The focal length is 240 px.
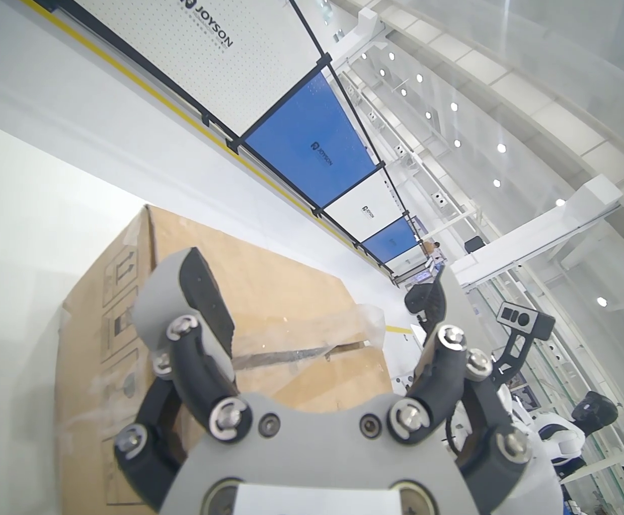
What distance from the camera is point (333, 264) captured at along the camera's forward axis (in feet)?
9.65

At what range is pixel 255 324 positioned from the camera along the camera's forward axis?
0.604 ft

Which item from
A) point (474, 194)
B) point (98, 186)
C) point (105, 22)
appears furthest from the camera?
point (474, 194)

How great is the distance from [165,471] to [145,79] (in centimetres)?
244.2

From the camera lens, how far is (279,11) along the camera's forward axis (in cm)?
160.4

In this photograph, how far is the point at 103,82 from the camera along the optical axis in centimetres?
134.9

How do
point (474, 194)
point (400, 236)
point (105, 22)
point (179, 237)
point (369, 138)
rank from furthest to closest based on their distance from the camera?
point (474, 194), point (400, 236), point (369, 138), point (105, 22), point (179, 237)

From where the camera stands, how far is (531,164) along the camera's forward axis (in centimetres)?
448.1

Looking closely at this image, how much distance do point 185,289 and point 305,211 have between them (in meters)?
3.08

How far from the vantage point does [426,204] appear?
6145mm

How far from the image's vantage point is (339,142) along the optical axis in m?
2.62

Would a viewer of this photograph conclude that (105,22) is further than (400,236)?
No

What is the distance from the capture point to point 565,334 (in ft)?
15.81

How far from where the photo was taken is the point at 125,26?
4.767 ft

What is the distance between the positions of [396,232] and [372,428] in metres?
4.53

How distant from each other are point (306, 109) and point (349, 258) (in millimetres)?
2121

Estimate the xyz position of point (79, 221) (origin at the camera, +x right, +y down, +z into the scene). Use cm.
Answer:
(-27.5, -4.3, 27.8)

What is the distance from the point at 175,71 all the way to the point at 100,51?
1.512 ft

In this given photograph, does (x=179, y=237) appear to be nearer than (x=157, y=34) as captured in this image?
Yes

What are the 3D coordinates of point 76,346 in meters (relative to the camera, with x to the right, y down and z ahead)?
(-0.177, 0.067, 0.176)

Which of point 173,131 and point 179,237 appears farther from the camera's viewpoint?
point 173,131

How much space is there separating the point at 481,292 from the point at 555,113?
165.98 inches

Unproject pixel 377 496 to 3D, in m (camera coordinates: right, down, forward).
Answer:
(0.013, 0.049, 0.046)
